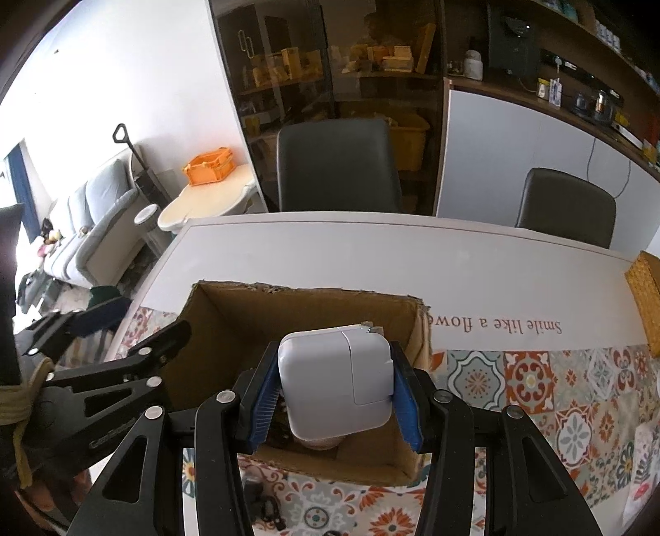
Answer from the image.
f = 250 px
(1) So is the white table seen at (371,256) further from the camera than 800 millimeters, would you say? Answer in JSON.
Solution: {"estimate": false}
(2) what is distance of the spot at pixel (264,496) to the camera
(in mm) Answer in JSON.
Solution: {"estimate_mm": 219}
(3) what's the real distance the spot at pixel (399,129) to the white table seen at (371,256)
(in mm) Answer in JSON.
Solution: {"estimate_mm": 746}
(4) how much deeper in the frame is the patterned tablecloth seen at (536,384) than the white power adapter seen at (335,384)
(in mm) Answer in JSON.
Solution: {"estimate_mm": 172}
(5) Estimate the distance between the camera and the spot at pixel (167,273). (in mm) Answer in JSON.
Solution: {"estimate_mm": 500}
